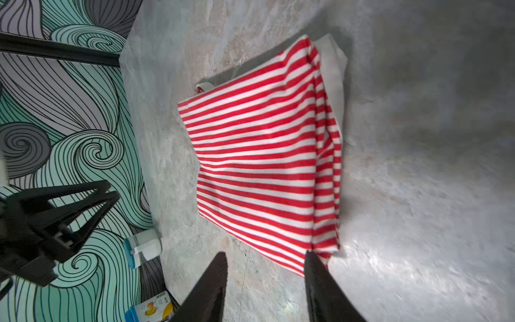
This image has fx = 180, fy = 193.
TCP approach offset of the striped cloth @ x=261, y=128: 11 cm.
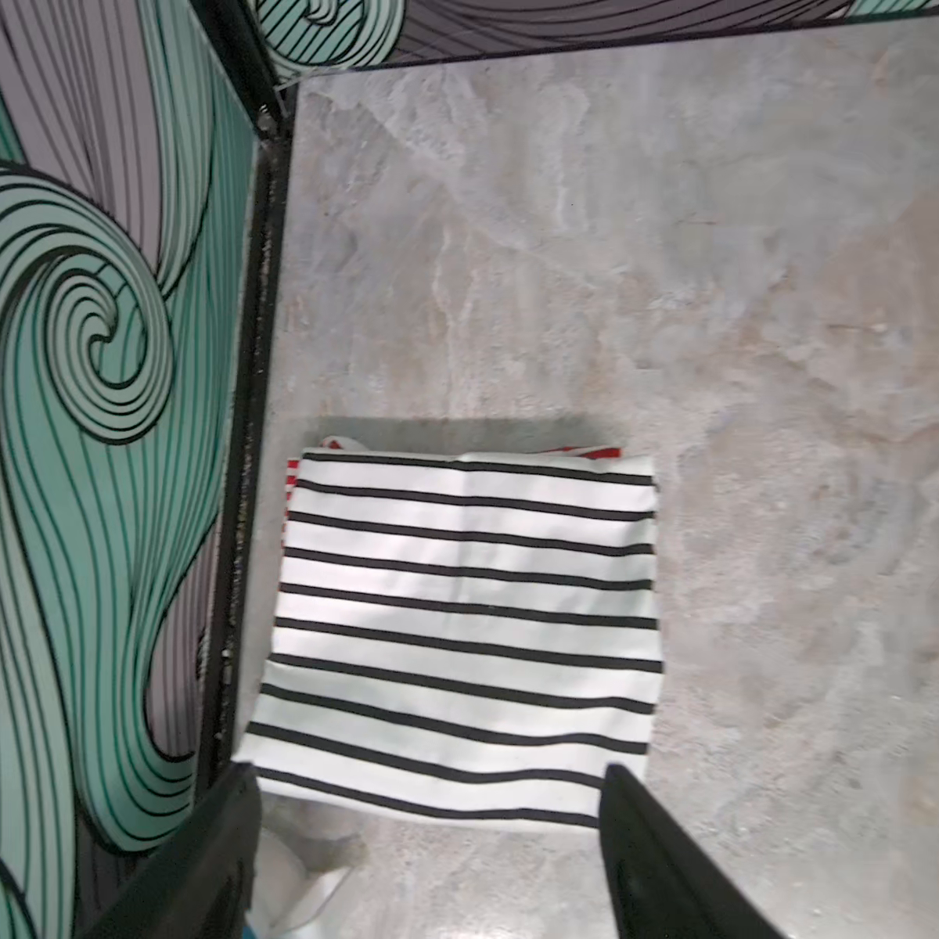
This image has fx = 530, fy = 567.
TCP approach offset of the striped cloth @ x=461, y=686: 13 cm.
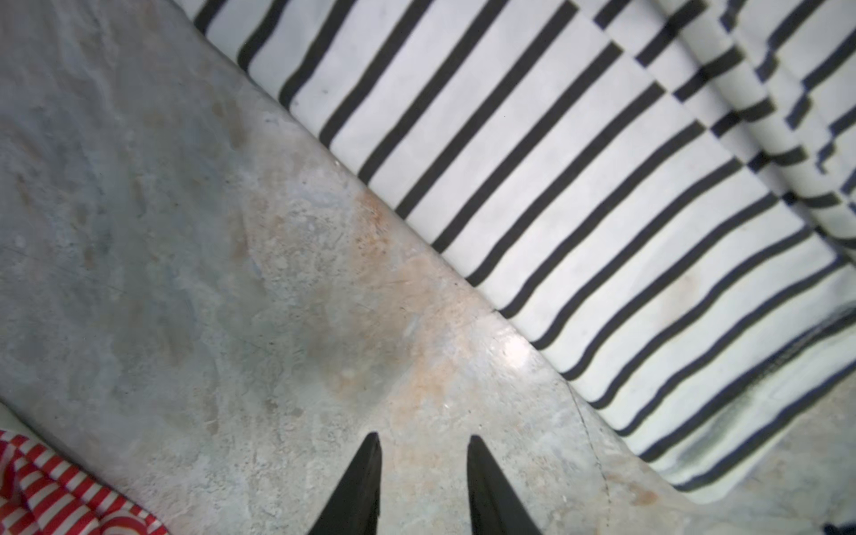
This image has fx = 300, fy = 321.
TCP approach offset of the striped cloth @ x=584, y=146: 6 cm.
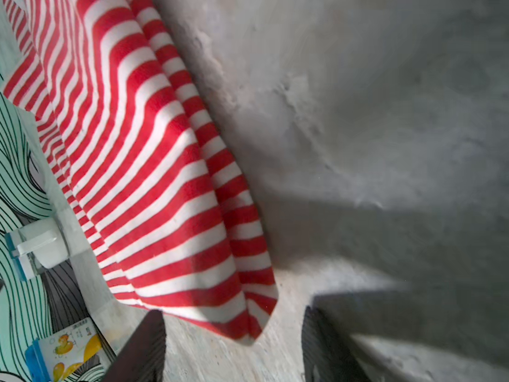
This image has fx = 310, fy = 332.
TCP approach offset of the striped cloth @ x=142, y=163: 3 cm.
